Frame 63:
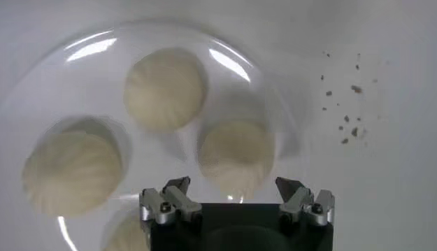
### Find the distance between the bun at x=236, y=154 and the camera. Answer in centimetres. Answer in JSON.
{"estimate_cm": 26.3}

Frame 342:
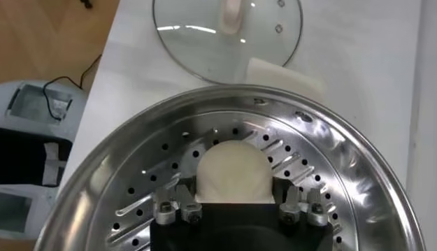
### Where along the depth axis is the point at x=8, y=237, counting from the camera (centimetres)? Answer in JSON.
{"estimate_cm": 79.2}

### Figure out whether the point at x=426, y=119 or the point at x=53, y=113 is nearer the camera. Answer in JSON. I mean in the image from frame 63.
{"estimate": "point at x=53, y=113"}

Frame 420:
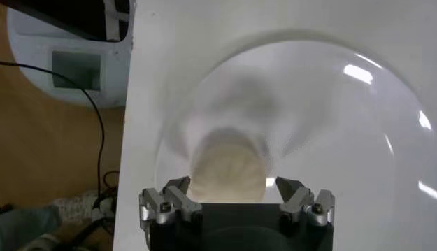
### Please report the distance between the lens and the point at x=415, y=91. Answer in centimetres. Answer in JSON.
{"estimate_cm": 26.9}

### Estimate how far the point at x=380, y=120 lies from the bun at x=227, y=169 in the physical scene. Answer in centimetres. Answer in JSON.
{"estimate_cm": 18.6}

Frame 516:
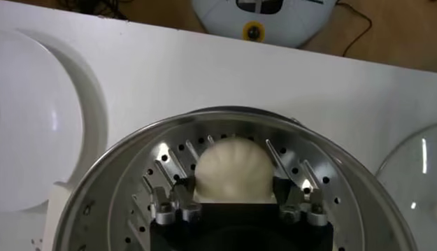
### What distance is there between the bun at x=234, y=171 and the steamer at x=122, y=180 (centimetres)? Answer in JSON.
{"estimate_cm": 13.0}

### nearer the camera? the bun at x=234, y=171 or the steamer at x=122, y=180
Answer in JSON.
{"estimate": "bun"}

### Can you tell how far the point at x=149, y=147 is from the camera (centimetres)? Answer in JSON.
{"estimate_cm": 24.9}

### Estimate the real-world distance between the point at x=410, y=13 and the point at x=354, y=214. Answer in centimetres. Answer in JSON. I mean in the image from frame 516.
{"estimate_cm": 121.4}

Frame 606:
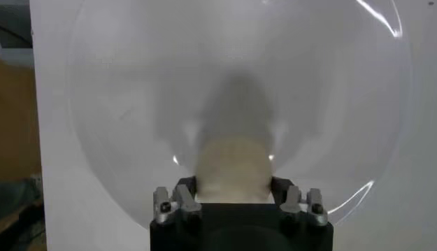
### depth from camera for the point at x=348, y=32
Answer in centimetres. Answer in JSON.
{"estimate_cm": 22.2}

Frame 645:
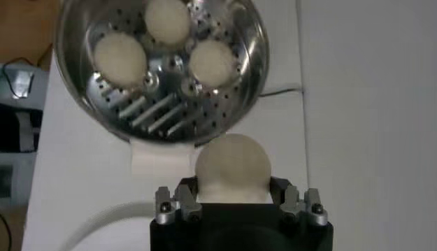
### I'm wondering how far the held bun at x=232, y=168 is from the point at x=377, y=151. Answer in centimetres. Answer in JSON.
{"estimate_cm": 30.3}

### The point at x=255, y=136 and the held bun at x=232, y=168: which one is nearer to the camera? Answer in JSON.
{"estimate": "held bun at x=232, y=168"}

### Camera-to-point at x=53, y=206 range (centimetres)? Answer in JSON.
{"estimate_cm": 44.7}

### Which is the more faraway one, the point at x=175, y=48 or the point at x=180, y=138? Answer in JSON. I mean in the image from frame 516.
{"estimate": "point at x=175, y=48"}

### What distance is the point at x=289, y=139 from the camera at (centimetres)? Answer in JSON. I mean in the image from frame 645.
{"estimate_cm": 57.2}

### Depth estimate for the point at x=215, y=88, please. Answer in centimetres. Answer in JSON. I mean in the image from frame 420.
{"estimate_cm": 25.1}

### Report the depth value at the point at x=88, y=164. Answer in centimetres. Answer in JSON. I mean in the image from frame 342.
{"estimate_cm": 16.4}

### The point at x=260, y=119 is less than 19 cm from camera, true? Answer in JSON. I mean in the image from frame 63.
{"estimate": false}

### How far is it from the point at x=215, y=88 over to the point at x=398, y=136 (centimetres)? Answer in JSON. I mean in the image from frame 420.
{"estimate_cm": 21.6}

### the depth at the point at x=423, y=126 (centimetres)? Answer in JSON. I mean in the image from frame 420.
{"estimate_cm": 24.6}

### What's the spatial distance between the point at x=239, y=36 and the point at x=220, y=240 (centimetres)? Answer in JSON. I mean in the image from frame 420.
{"estimate_cm": 22.7}

